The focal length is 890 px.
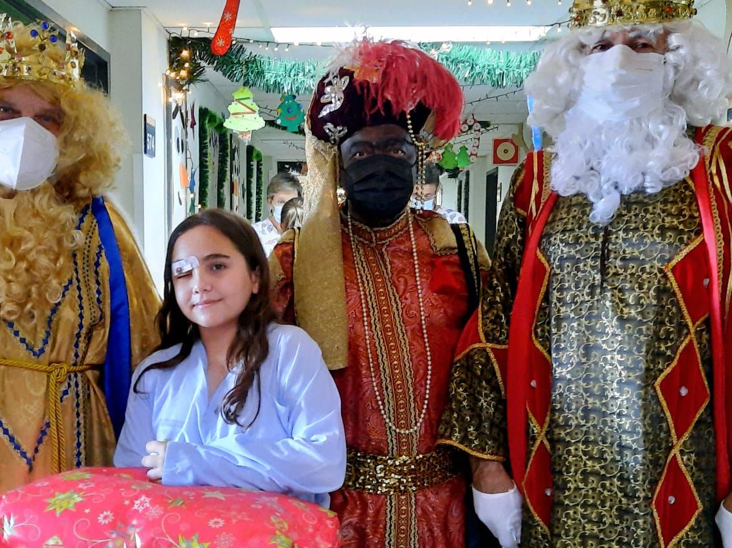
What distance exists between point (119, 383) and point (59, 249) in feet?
1.00

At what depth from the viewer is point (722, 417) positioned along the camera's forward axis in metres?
1.74

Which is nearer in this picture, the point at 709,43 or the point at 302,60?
the point at 709,43

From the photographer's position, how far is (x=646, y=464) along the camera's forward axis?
169 cm

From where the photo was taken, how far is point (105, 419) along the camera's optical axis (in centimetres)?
179

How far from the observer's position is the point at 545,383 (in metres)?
1.80

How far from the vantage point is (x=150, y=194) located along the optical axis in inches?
185

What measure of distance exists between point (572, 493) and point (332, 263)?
0.66 m

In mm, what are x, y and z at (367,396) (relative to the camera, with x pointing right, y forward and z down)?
(2, 1799, 248)

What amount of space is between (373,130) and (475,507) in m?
0.80

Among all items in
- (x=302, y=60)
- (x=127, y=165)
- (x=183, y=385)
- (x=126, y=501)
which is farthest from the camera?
(x=302, y=60)

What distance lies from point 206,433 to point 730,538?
1002 mm

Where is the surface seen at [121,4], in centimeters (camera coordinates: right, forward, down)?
(-121, 433, -133)

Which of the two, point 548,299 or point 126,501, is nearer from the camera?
point 126,501

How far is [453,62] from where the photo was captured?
219 inches

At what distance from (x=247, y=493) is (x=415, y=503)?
465 millimetres

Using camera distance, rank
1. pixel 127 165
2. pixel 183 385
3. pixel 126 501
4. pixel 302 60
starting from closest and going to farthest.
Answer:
pixel 126 501, pixel 183 385, pixel 127 165, pixel 302 60

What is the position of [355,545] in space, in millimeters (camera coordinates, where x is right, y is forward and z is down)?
(-22, 1769, 545)

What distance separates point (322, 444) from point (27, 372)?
2.03ft

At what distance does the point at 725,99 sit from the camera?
185 centimetres

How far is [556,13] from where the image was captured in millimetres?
4577

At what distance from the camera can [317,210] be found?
1888 mm

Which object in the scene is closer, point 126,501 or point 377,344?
point 126,501
